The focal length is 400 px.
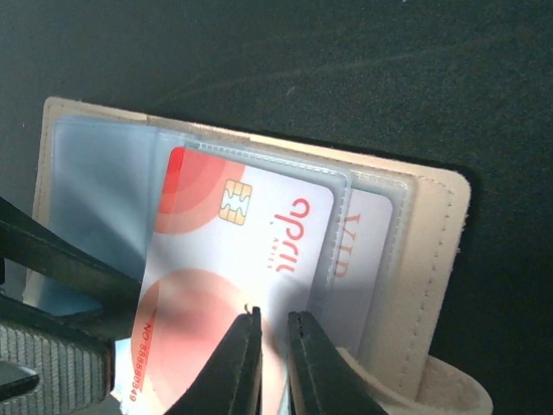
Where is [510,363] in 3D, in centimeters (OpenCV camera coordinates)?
(4.7, 3.1, 8.1)

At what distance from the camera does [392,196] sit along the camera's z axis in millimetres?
88

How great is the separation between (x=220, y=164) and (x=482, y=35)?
69 millimetres

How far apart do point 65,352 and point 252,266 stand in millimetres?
48

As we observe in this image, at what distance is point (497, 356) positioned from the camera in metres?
0.08

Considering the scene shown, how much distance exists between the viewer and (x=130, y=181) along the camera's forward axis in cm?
12.9

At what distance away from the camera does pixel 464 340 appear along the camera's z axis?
0.279ft

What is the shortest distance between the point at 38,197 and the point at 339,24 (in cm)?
14.1

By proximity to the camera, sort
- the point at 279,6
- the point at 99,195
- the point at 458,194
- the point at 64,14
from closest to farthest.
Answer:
1. the point at 458,194
2. the point at 279,6
3. the point at 99,195
4. the point at 64,14

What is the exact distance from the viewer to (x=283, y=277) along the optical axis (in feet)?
0.33

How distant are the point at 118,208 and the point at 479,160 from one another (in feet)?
0.36

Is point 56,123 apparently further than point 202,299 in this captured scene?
Yes

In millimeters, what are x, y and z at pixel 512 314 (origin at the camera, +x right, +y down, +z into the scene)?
(47, 21, 81)

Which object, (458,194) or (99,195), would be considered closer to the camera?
(458,194)

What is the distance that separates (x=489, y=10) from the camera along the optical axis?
0.08 metres

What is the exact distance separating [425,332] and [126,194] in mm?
98

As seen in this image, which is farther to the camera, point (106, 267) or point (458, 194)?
point (106, 267)

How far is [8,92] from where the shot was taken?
0.19 metres

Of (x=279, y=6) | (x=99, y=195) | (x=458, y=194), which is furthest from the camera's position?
(x=99, y=195)

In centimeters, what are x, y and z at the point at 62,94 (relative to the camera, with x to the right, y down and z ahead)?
(-9.2, -4.9, 16.5)

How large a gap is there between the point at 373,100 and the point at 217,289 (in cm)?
6.4

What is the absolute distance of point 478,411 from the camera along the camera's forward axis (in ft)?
0.26

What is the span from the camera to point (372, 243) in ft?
0.29
